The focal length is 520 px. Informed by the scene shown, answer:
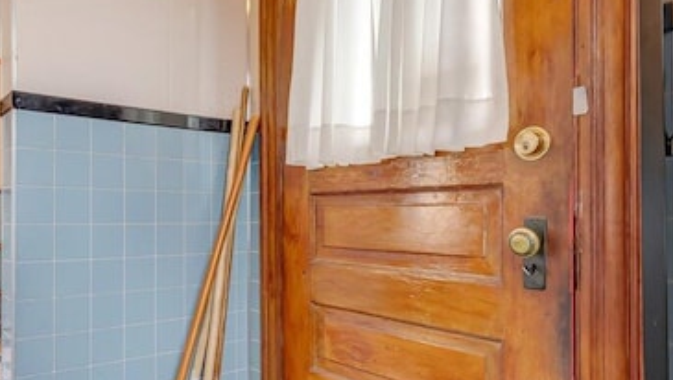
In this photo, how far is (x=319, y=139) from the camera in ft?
4.35

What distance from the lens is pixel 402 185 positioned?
1227mm

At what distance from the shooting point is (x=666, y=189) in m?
0.94

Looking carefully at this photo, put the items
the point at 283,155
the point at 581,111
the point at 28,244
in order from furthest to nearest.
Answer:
the point at 283,155, the point at 28,244, the point at 581,111

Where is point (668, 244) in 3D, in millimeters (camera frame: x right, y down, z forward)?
(521, 91, 945)

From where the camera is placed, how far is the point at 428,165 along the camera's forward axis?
1182 mm

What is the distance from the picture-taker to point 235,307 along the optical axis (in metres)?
1.58

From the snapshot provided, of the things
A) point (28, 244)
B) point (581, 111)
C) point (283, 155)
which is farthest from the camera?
point (283, 155)

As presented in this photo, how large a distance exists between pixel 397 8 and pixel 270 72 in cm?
50

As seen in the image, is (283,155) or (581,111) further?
(283,155)

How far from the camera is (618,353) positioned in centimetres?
92

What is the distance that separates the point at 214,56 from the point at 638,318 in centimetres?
124

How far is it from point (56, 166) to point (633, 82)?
122cm

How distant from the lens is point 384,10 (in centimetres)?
119

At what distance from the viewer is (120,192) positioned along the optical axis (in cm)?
136

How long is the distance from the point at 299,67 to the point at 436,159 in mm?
466

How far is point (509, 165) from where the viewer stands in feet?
3.48

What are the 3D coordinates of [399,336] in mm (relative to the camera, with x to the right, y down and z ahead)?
(135, 338, 1221)

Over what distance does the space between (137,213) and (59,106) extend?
13.8 inches

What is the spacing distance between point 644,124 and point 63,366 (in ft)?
4.36

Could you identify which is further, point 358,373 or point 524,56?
point 358,373

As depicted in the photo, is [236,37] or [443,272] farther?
[236,37]

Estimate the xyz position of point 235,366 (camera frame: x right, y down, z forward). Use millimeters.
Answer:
(-321, 553, 1570)
